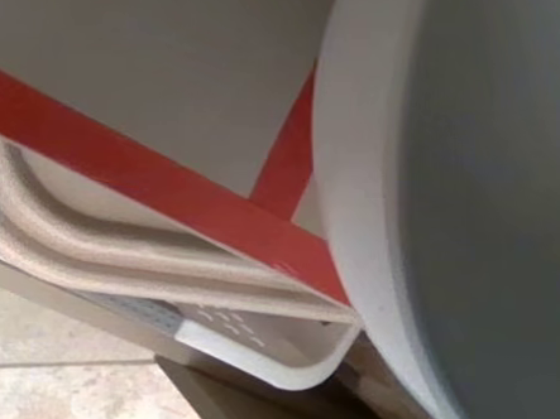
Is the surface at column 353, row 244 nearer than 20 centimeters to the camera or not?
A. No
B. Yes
B
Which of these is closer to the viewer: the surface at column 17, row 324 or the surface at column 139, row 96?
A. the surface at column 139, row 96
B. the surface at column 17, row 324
A
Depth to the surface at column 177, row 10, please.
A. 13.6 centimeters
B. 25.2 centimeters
A
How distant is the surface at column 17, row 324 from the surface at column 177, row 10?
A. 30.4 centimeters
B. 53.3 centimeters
B
